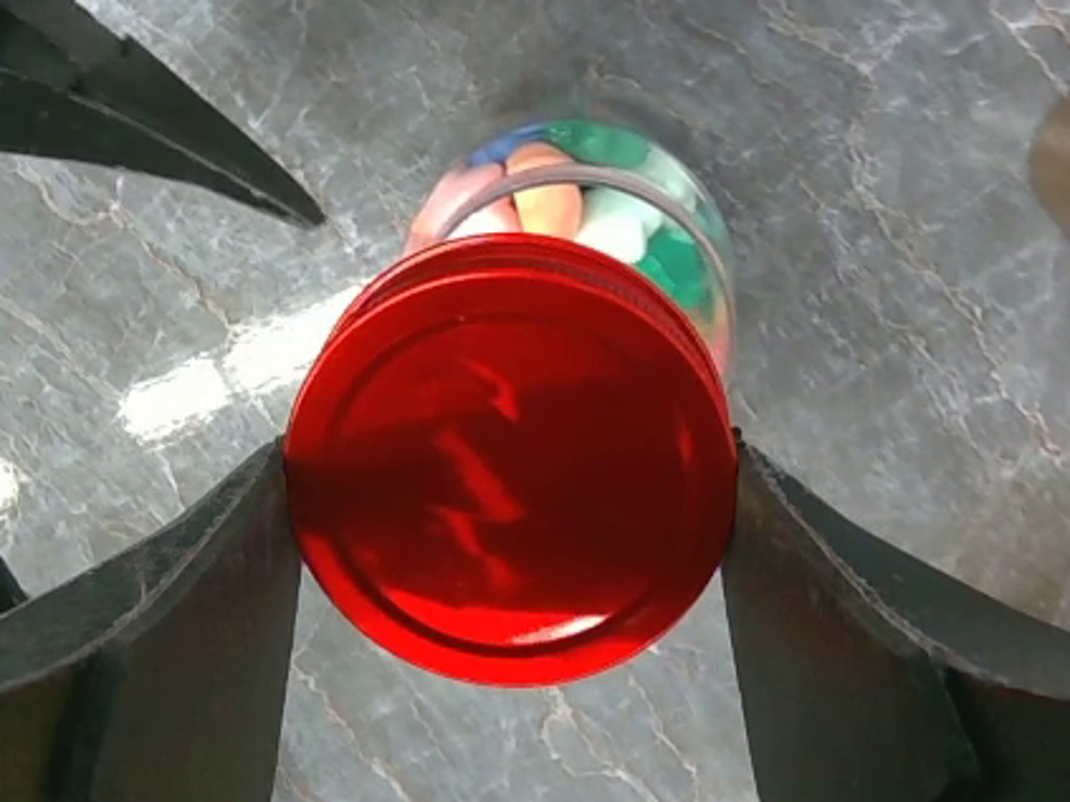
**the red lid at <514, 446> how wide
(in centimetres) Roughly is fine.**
I'd put it at 6 cm.

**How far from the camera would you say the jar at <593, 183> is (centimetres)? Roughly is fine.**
About 23 cm from the camera.

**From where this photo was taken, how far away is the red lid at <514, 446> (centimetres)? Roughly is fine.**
The camera is 13 cm from the red lid at <514, 446>.

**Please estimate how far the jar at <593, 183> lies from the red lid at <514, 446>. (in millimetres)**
Roughly 111 mm.

